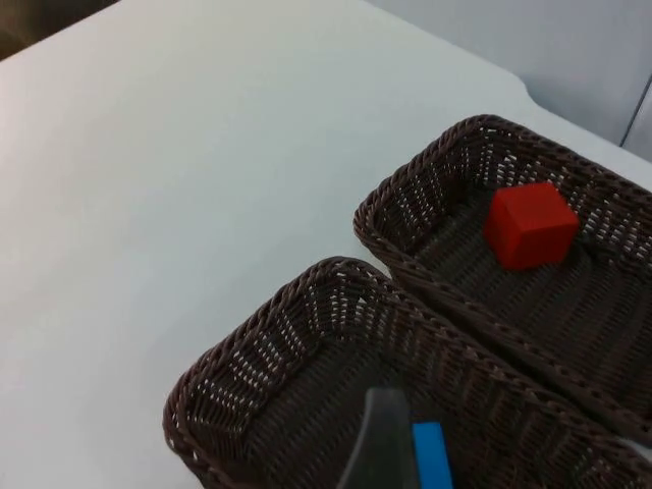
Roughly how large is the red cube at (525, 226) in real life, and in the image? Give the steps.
Actual span: about 7.6 cm
Edge pixels: (484, 232), (577, 219)
Apparent span = sqrt((577 - 484)^2 + (232 - 219)^2) = 94 px
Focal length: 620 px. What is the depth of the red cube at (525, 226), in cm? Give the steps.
Distance from the camera = focal length * actual span / apparent span = 620 * 7.6 / 94 = 50.1 cm
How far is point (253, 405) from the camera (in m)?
0.46
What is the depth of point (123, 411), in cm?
47.7
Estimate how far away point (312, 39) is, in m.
0.76
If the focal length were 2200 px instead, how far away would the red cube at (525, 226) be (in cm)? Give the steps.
Distance from the camera = focal length * actual span / apparent span = 2200 * 7.6 / 94 = 177.9 cm
